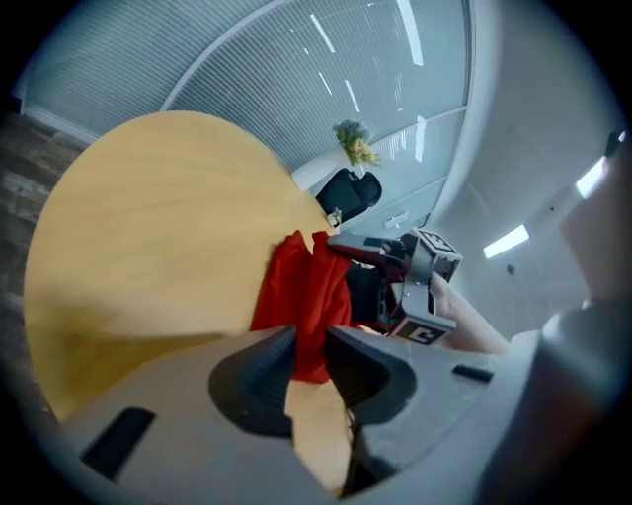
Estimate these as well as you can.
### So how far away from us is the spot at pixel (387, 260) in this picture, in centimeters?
Its depth is about 17.2 centimeters.

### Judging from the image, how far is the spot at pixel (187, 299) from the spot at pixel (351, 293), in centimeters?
Close to 18.0 centimeters.

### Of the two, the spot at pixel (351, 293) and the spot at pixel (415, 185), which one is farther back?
Looks like the spot at pixel (415, 185).

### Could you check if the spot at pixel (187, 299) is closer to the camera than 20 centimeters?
Yes

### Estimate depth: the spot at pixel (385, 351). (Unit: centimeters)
About 6.1 centimeters from the camera.

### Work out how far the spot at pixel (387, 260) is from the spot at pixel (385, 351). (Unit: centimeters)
Around 13.0 centimeters, point to point.

